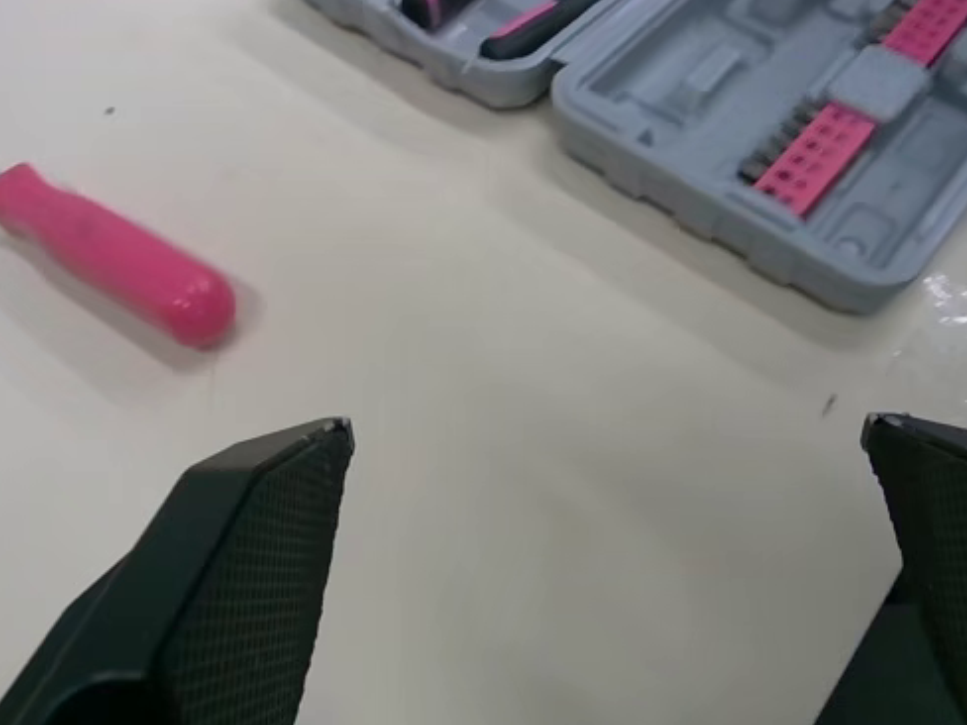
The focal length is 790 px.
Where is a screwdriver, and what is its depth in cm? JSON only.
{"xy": [153, 278], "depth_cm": 20.1}
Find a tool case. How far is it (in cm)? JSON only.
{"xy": [811, 78], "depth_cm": 25.1}
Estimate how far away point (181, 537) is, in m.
0.065
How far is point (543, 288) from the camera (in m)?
0.218
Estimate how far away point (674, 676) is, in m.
0.170
